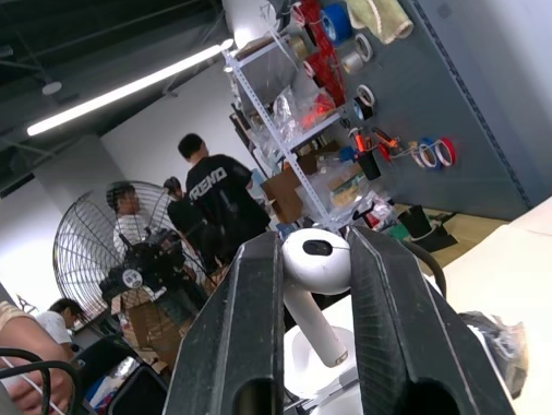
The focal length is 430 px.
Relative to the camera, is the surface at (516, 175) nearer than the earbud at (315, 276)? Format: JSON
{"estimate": false}

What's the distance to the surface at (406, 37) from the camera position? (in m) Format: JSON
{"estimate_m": 1.045}

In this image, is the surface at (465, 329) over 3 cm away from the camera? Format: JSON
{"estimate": true}

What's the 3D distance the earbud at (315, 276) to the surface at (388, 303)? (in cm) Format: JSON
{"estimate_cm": 2.9}

